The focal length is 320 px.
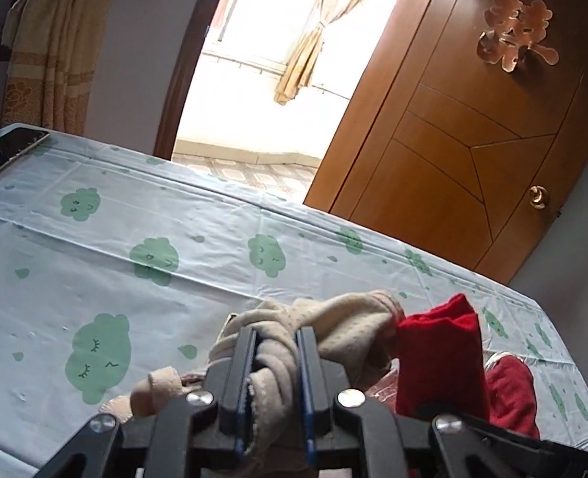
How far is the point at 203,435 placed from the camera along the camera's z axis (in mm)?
63

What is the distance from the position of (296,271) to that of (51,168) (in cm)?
30.8

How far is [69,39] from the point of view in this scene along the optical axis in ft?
1.749

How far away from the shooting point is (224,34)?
216.3 cm

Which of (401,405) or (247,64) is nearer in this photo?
(401,405)

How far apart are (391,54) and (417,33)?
0.151 metres

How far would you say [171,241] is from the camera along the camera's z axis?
0.279 metres

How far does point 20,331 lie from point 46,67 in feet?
2.443

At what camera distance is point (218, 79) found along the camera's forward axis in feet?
7.686

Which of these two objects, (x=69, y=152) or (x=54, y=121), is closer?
(x=69, y=152)

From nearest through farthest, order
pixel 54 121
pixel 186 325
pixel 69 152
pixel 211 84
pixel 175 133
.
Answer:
1. pixel 186 325
2. pixel 69 152
3. pixel 54 121
4. pixel 175 133
5. pixel 211 84

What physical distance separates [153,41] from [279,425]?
962 mm

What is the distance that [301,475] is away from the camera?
87mm

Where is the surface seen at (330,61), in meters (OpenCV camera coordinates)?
(0.344, -1.609, 2.586)

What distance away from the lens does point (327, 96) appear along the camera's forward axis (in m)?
2.784

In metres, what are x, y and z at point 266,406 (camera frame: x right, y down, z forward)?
(-0.007, 0.045, 0.079)

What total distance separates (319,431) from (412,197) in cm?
109.8

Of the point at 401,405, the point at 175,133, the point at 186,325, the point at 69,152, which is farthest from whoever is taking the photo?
the point at 175,133

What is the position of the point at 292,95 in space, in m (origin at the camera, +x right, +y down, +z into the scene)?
(-0.006, -1.267, 2.642)

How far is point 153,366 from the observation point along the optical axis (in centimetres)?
17.5

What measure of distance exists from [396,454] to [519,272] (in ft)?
3.253

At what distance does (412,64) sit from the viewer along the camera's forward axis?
1.033m

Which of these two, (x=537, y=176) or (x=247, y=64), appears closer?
(x=537, y=176)
